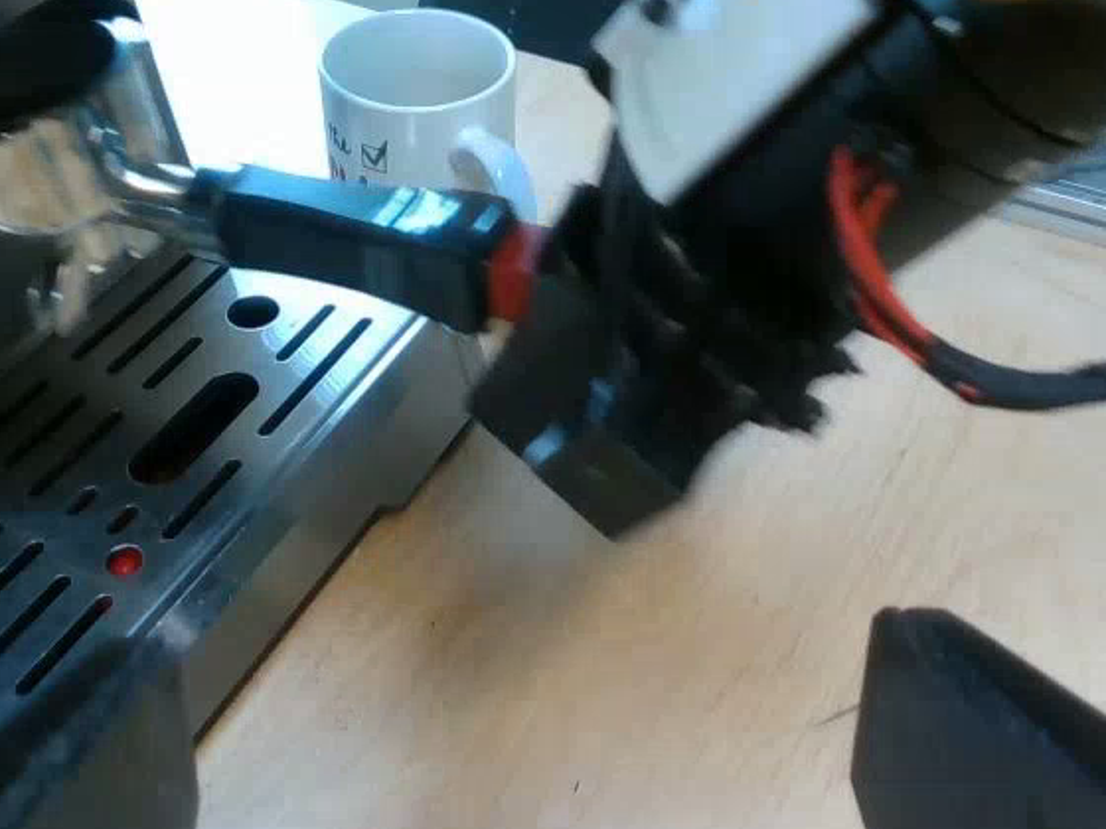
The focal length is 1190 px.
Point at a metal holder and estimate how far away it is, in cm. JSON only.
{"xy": [40, 170], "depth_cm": 29.8}
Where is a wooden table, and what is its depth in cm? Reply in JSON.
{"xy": [632, 674], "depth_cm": 39.7}
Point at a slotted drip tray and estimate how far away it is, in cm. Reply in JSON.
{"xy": [139, 496], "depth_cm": 37.4}
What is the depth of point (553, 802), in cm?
36.5
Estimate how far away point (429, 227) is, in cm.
27.4
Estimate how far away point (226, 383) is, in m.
0.413
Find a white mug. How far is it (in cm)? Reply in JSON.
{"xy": [415, 89], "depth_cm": 53.3}
